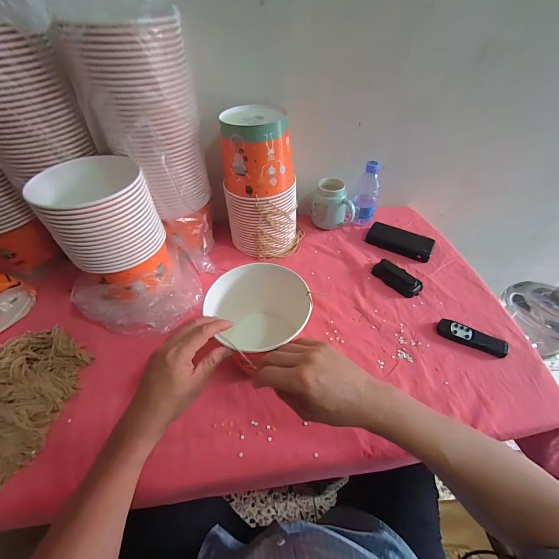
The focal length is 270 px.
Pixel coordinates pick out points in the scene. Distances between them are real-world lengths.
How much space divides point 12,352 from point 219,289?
37.9cm

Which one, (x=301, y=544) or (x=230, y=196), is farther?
(x=230, y=196)

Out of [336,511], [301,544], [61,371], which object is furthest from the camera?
[336,511]

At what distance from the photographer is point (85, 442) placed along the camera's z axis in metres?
0.426

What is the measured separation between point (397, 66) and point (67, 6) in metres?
0.747

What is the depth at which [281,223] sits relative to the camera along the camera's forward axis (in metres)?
0.628

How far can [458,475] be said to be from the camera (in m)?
0.293

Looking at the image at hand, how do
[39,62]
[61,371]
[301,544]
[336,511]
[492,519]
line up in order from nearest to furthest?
[492,519] < [301,544] < [39,62] < [61,371] < [336,511]

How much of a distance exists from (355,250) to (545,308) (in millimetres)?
992

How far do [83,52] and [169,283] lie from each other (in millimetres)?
354

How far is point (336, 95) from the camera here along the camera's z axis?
71.4 cm

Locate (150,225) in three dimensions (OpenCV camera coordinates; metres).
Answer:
(-0.237, -0.099, 0.500)

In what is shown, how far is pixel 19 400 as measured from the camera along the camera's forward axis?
0.420 metres

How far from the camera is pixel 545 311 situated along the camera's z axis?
3.649ft

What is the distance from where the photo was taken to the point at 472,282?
611 millimetres

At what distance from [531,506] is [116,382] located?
0.581 metres

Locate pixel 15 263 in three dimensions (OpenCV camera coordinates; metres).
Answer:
(-0.577, -0.034, 0.599)

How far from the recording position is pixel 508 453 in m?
0.307

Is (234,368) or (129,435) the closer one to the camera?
(129,435)

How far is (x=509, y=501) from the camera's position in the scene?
0.905 feet

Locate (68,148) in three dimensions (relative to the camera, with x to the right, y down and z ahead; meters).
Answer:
(-0.371, -0.231, 0.481)

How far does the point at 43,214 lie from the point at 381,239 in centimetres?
66.6

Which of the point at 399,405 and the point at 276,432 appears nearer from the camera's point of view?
the point at 399,405
